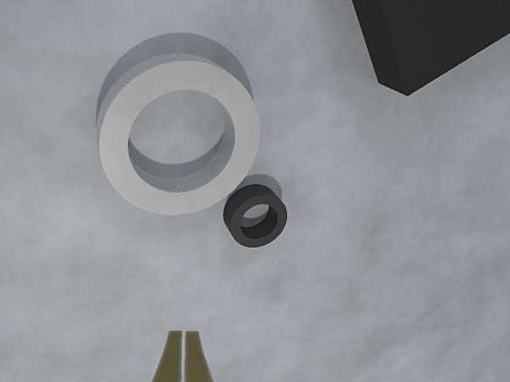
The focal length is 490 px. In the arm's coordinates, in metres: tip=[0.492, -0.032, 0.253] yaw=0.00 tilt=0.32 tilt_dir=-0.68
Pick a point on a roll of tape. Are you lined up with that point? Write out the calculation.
Roll of tape: at (200, 182)
Where the gripper would land: (92, 72)
Gap right in the image ≈ 0.072 m
Gap up in the image ≈ -0.080 m
Image right, in the arm's axes = (cos(yaw), sin(yaw)) = (cos(0.00), sin(0.00)) = (1.000, 0.000)
Image up, in the arm's axes = (-sin(yaw), cos(yaw)) = (0.000, 1.000)
Move = gap right * image right + gap up * image up = 0.072 * (1.000, 0.000) + (-0.080) * (0.000, 1.000) = (0.072, -0.080) m
Target = tip + move = (0.492, -0.032) + (0.072, -0.080) = (0.564, -0.112) m
Length of the move = sqrt(0.072^2 + (-0.080)^2) = 0.108 m
Lined up (within 0.02 m)? 0.108 >= 0.02, so no
